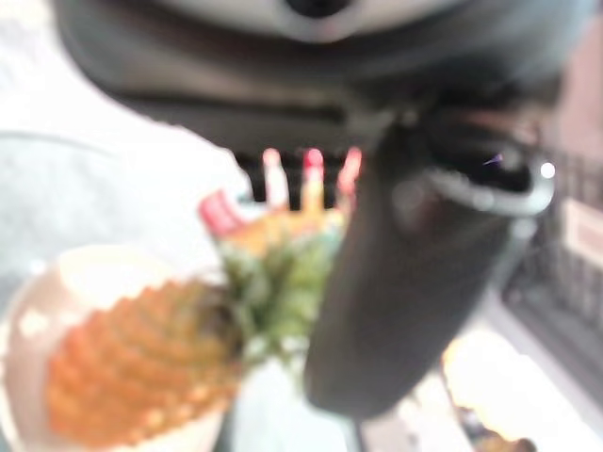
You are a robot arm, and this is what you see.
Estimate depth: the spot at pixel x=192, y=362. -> 0.151 m
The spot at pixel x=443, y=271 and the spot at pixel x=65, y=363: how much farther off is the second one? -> 0.091 m
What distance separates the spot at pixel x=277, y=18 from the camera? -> 0.044 m
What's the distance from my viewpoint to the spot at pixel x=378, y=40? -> 0.045 m
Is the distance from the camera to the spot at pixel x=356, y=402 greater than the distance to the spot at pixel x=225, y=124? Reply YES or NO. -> YES
